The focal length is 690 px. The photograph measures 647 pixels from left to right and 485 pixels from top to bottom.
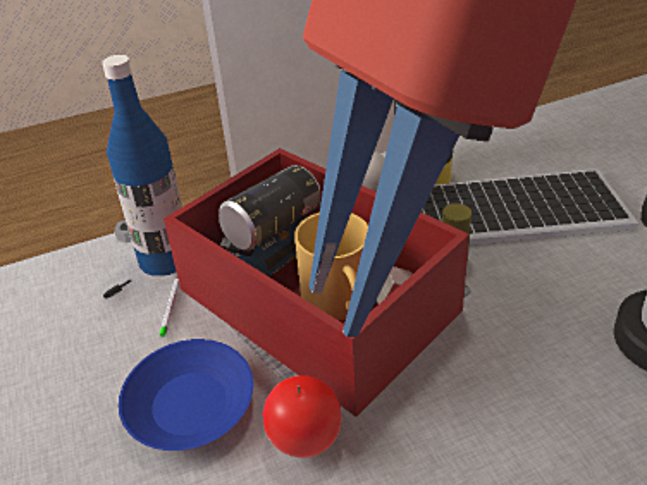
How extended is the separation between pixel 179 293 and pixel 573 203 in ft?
1.814

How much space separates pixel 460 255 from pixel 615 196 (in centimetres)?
33.6

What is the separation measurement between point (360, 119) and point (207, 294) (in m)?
0.571

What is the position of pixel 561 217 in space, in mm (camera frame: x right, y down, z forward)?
(322, -35, 950)

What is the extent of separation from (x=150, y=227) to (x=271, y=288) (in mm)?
232

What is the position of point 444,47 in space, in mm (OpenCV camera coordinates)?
(42, -67, 234)

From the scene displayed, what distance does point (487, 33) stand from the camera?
0.760ft

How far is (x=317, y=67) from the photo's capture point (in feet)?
6.958

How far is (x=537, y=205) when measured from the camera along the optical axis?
97.3 centimetres

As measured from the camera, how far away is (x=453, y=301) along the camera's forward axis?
2.682ft

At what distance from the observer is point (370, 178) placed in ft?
3.232

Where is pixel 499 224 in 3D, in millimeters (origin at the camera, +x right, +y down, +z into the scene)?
(239, -25, 951)

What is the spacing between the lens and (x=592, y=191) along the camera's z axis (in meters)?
0.990

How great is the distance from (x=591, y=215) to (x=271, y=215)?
44.4 centimetres

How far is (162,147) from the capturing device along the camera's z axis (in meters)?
0.827

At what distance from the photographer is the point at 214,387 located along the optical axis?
0.778 metres

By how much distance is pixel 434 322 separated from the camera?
80.0 cm
